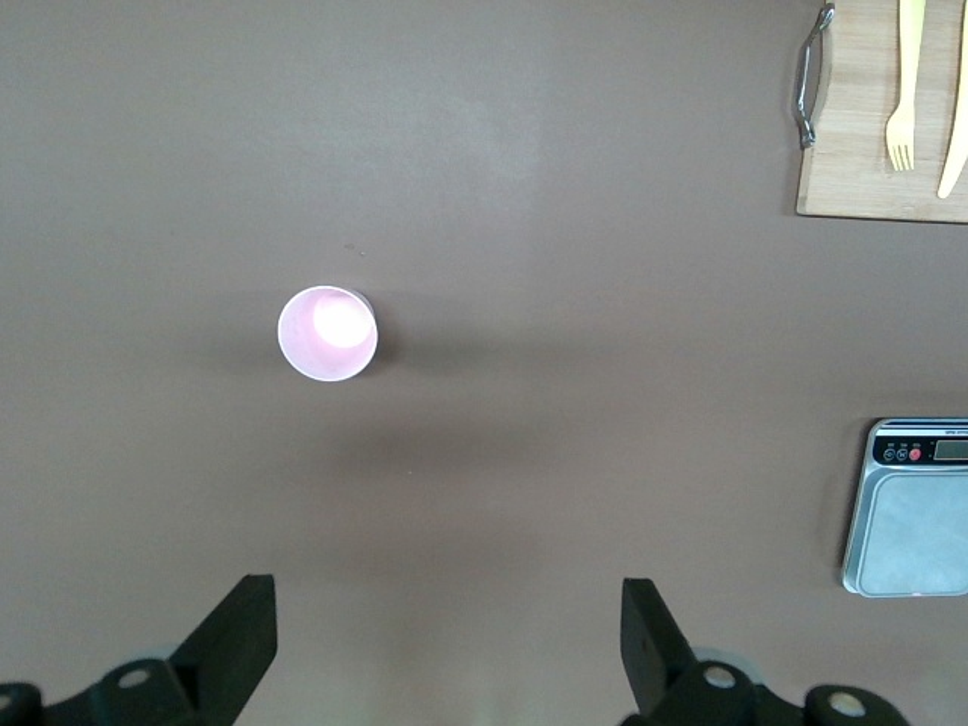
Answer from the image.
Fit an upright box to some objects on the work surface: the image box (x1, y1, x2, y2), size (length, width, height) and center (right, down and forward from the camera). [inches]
pink cup: [277, 286, 378, 381], [2.9, 2.7, 2.5], [-5.2, -1.1, 19.9] in

